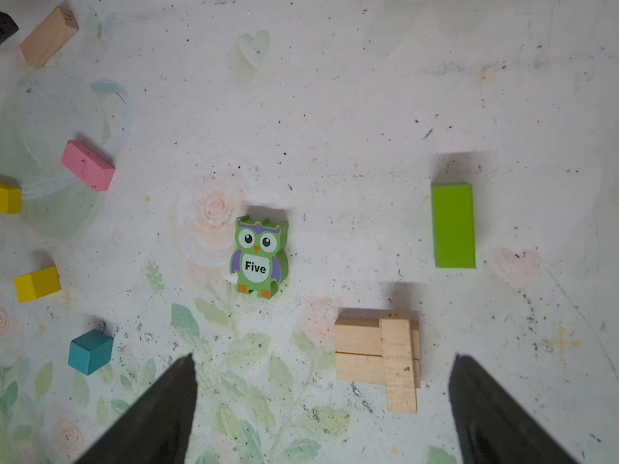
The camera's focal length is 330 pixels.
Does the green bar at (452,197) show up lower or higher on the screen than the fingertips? In the picture, the green bar at (452,197) appears higher than the fingertips.
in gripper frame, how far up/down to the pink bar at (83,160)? The up/down move of the end effector in its own frame that lines it up with the pink bar at (83,160) is 5.4 cm down.
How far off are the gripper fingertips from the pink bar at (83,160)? Distance is 39.6 cm.
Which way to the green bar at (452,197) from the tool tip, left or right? Pretty sure it's right.
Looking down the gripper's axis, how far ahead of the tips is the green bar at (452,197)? About 15.8 cm, forward only.
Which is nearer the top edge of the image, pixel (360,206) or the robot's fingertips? Pixel (360,206) is closer to the top edge than the robot's fingertips.
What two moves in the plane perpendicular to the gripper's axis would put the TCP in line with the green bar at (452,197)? It's 10.0 cm right and 3.2 cm down in the gripper's frame.
